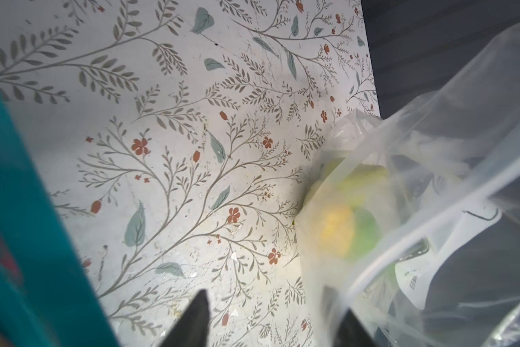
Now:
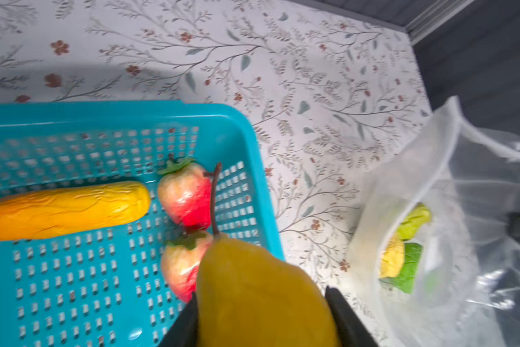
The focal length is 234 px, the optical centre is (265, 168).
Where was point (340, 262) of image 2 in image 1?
[269, 254]
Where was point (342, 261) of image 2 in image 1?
[271, 251]
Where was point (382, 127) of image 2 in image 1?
[318, 59]
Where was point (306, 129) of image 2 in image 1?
[209, 61]
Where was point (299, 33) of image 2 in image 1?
out of view
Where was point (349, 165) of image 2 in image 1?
[278, 117]
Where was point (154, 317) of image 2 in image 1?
out of view
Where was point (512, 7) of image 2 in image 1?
out of view
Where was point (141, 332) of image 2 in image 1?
out of view
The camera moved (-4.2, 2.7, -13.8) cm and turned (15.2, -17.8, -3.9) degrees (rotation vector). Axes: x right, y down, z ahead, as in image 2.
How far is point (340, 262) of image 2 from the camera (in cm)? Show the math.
Match in image 1: (269, 254)
Lens distortion: small, but non-square pixels can throw off triangulation
Depth ≈ 36.3 cm
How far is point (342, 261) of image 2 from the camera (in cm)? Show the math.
Match in image 1: (271, 251)
Lens distortion: small, but non-square pixels can throw off triangulation
Depth ≈ 36.5 cm
